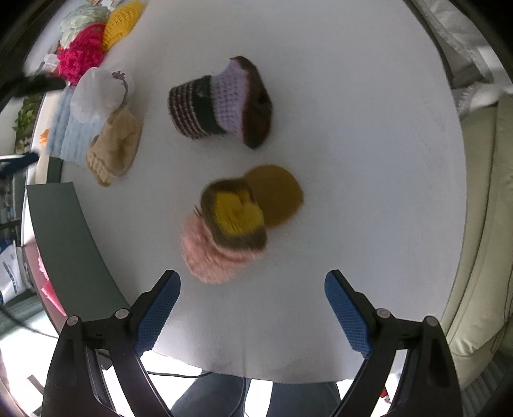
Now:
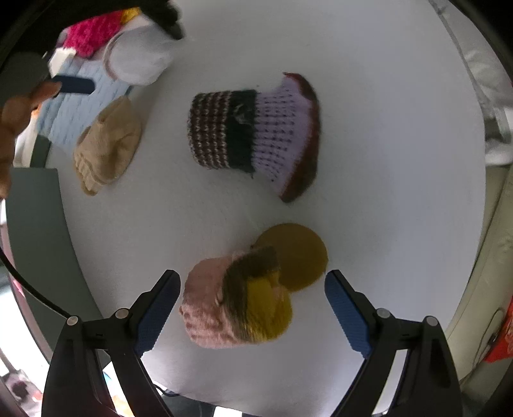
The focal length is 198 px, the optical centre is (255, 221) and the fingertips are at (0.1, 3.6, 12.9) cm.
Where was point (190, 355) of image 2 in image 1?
[204, 314]
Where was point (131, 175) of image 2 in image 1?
[137, 164]
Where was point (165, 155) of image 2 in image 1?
[161, 141]
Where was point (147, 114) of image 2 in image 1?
[143, 116]
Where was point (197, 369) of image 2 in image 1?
[212, 330]
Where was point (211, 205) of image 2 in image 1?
[200, 168]
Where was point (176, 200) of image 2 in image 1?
[174, 171]
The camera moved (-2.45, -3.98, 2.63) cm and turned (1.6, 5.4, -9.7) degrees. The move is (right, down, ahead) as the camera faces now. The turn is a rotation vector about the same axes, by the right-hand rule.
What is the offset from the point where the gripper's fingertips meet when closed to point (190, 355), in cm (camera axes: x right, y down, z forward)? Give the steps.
Same point in image 1: (204, 314)
Lens distortion: too large to triangulate
Estimated depth: about 16.1 cm
Right of the camera: about -6.6 cm
Down from the camera: about 13.8 cm
From the fingertips = (right, down, depth) - fingertips = (-6.6, 13.8, 16.1) - (0.1, 3.6, 12.9) = (-6.7, 10.2, 3.2) cm
Is that point where the fingertips would close? no
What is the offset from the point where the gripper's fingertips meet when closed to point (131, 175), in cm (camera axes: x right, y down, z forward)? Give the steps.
Same point in image 1: (137, 164)
Lens distortion: too large to triangulate
Estimated depth: about 14.6 cm
Right of the camera: about -10.9 cm
Down from the camera: about -4.0 cm
From the fingertips = (right, down, depth) - fingertips = (-10.9, -4.0, 14.6) - (0.1, 3.6, 12.9) = (-11.0, -7.6, 1.7) cm
Is that point where the fingertips would close? no
